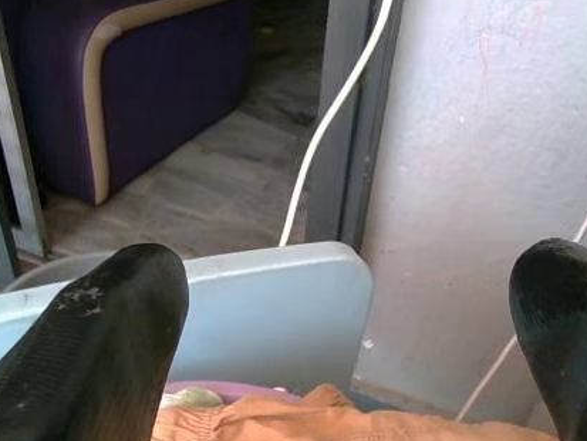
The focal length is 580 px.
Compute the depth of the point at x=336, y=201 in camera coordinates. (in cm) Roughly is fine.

Depth: 81 centimeters.

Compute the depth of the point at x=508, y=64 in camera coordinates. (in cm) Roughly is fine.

Depth: 69 centimeters.

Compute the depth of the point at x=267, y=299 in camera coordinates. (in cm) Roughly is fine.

Depth: 43 centimeters.

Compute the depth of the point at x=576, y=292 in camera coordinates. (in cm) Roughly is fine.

Depth: 8 centimeters.

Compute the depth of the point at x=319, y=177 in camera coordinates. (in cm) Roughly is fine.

Depth: 80 centimeters.

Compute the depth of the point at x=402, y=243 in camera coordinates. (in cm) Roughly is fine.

Depth: 86 centimeters.

